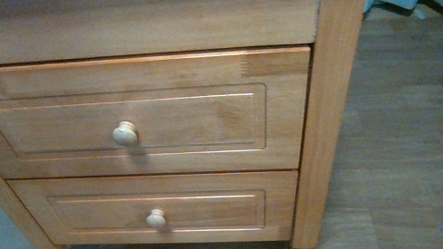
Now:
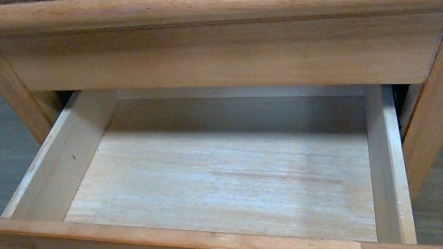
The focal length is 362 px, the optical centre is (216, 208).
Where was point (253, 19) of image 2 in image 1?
out of view
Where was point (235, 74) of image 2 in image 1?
[135, 38]
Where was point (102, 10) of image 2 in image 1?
out of view
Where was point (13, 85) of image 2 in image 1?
out of view
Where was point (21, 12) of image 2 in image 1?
out of view
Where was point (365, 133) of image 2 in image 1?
hidden
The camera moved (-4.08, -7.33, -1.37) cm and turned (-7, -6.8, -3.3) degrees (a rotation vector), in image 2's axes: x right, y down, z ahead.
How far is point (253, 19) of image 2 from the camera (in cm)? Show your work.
In image 1: out of view, so can't triangulate
Depth ≈ 26.8 cm
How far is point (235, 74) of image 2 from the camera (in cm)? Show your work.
In image 1: (135, 38)
Lens distortion: small
Without the rotation = (135, 38) rotated by (7, 6.8, 3.3) degrees = (187, -19)
Parallax in y = -19 − 74 = -93 px
Pixels from centre = -19 − 208 = -227 px
Depth = (focal length × move down − pixels from centre × move ahead) ÷ parallax = (362 × (-7.33) − (-227) × (-1.37)) ÷ (-93) = (-2653.46 − 310.99) ÷ (-93) = -2964.45 ÷ (-93) = 31.9 cm
